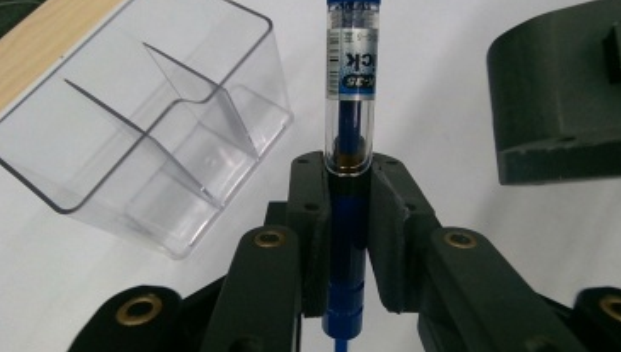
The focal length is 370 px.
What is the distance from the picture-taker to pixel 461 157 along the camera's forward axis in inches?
9.42

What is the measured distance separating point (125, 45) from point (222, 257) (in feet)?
0.428

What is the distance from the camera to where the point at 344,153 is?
10.0 centimetres

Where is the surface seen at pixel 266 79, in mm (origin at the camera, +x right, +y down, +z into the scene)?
(-24, -54, 206)

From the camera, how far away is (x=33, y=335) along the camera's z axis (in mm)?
224

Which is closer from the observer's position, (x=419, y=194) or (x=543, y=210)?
(x=419, y=194)

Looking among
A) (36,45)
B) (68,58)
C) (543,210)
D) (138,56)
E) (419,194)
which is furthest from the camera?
(36,45)

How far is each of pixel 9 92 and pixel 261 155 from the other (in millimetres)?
250

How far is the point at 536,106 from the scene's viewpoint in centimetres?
6.4

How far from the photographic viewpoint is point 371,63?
94mm

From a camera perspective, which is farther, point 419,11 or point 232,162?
point 419,11

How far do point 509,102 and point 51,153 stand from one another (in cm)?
19.9

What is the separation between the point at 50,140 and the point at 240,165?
0.098 meters

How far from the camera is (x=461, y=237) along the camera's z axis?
0.245 ft

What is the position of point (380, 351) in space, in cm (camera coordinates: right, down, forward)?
(3.8, 9.6, 20.0)

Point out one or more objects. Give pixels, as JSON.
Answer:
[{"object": "clear divided holder", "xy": [147, 136]}]

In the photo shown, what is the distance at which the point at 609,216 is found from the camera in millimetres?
215

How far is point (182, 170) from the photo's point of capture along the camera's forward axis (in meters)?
0.183
